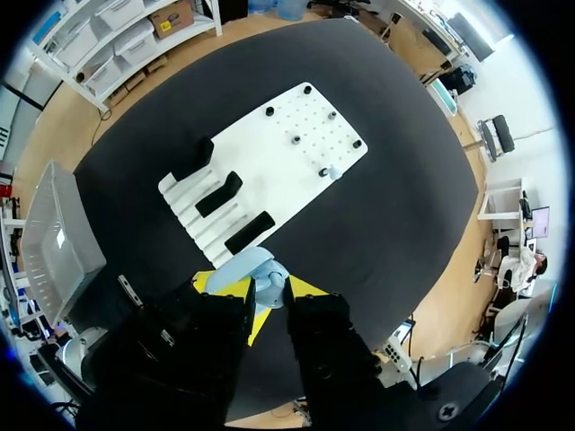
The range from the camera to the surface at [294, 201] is 26 cm.
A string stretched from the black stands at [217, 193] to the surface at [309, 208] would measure 13 cm.
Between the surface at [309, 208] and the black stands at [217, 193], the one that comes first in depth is the black stands at [217, 193].
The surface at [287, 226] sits 26 cm from the camera.
